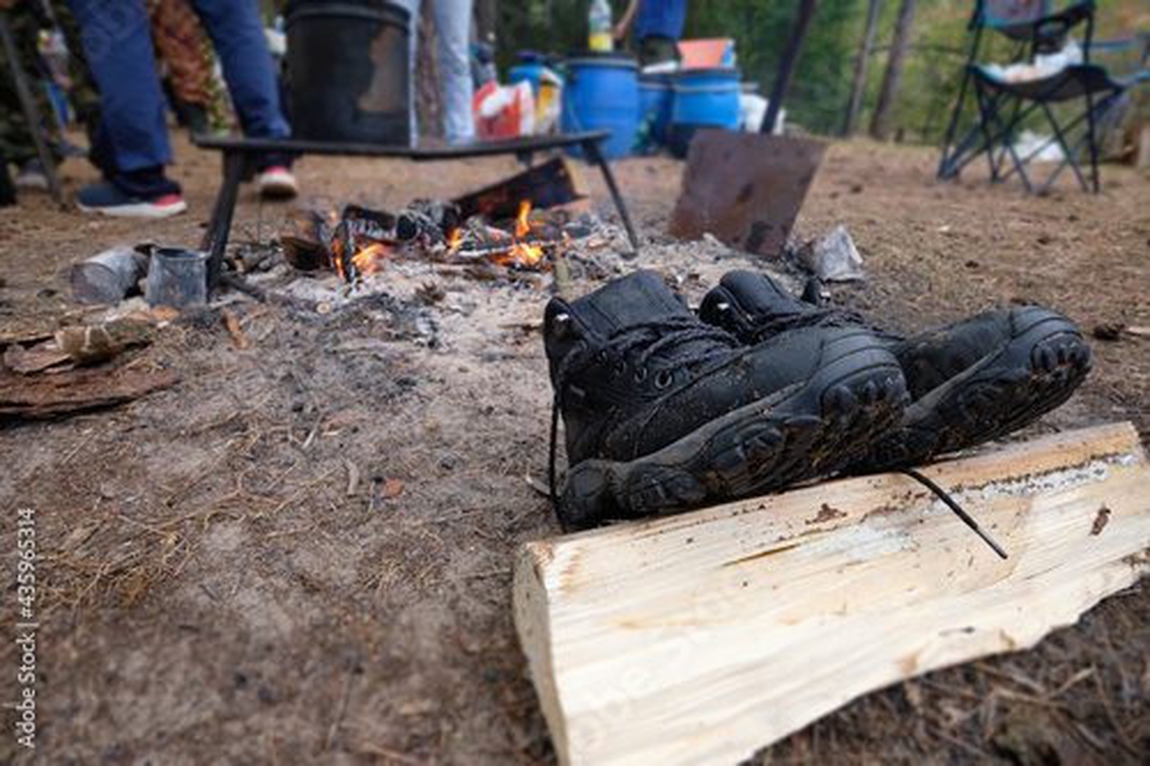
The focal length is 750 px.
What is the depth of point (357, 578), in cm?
60.0
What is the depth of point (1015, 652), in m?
0.524
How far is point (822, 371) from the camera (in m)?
0.512
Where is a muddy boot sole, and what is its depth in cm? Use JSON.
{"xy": [755, 440], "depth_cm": 51.5}
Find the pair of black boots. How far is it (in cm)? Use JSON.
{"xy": [773, 392], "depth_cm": 52.9}
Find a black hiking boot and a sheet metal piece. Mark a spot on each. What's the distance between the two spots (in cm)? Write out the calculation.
Black hiking boot: at (934, 364), depth ~ 58.9 cm
Sheet metal piece: at (746, 189), depth ~ 143.3 cm
Difference in the image plane ~ 35.7 cm
Depth difference = 143.3 - 58.9 = 84.4 cm
Total distance = sqrt(difference in the image plane**2 + depth difference**2) = sqrt(35.7**2 + 84.4**2) = 91.6 cm
